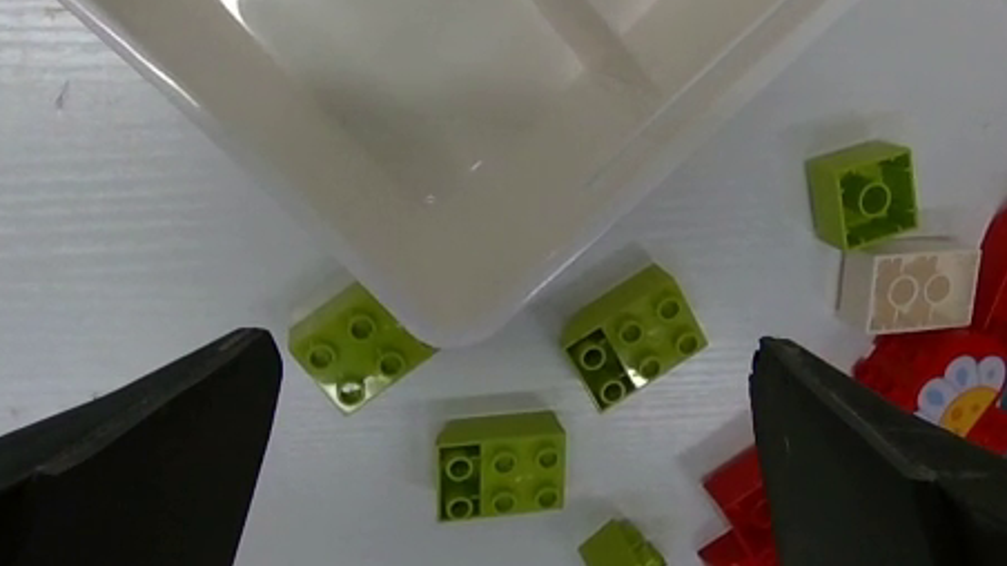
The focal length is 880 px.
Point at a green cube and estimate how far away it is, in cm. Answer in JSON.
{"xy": [863, 183], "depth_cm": 31.6}
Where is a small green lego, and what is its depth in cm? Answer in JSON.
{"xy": [353, 348], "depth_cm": 28.5}
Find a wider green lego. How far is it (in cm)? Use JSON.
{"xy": [636, 333], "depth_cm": 30.9}
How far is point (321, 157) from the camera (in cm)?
24.6
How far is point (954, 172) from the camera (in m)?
0.347
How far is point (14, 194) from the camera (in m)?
0.266
